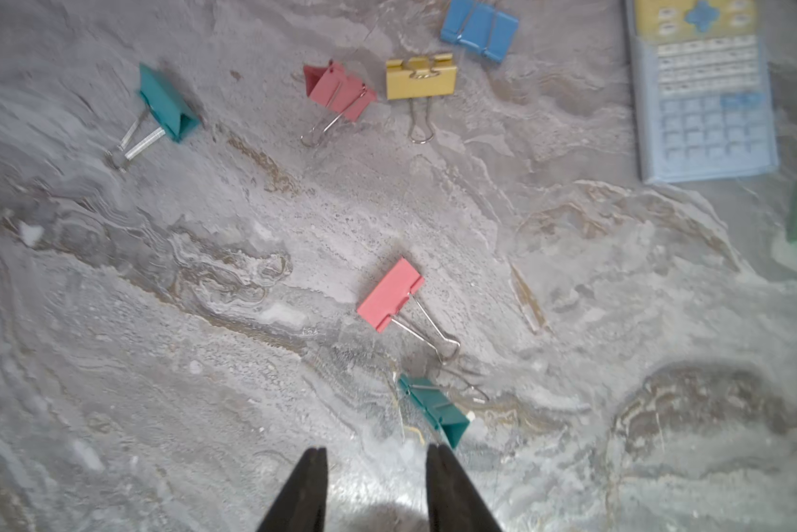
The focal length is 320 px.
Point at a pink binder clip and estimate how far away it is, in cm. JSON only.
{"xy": [335, 88], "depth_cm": 21.7}
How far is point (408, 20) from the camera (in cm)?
25.4
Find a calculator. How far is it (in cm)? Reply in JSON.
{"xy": [700, 74], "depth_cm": 21.9}
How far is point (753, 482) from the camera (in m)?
0.23
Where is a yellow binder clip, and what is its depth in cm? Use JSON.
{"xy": [424, 76], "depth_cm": 23.5}
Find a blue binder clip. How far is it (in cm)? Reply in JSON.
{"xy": [478, 26], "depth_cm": 23.7}
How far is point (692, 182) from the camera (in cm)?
23.4
